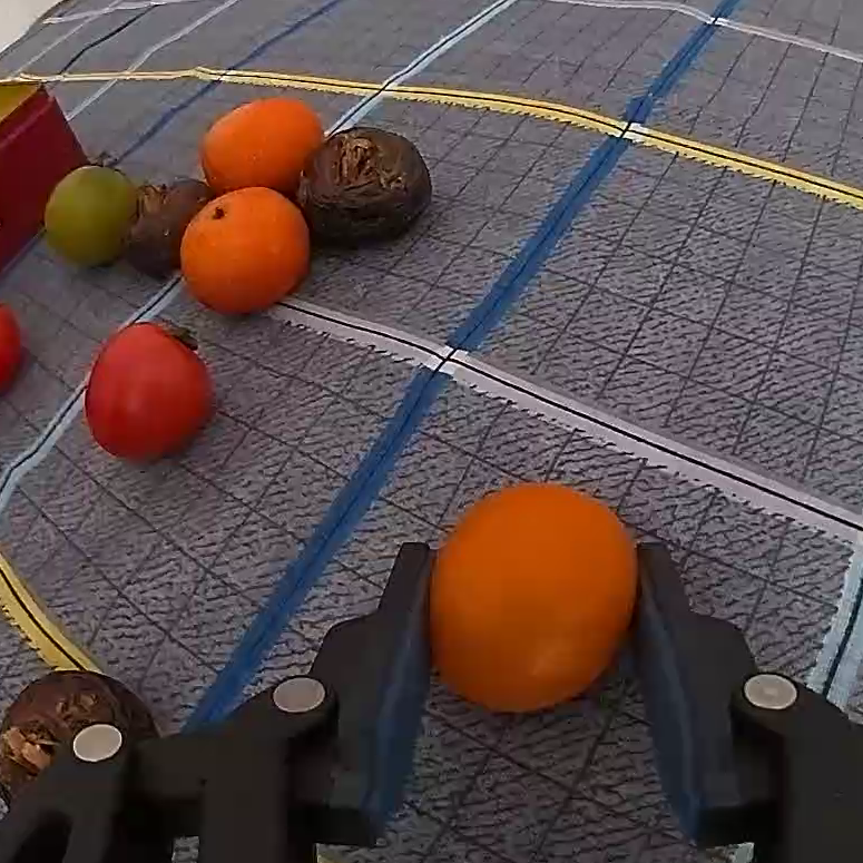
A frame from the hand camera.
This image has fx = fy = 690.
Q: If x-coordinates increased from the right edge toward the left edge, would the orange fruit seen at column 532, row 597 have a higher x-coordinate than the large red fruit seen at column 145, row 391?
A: no
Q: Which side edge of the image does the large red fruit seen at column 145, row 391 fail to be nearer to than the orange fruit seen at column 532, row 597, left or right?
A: right
